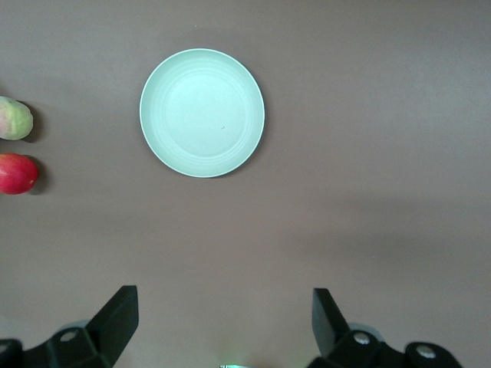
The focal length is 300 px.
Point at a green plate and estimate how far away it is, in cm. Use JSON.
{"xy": [202, 105], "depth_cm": 55.0}
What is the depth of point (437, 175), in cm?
56.2
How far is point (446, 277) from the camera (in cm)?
60.6
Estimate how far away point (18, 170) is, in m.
0.542
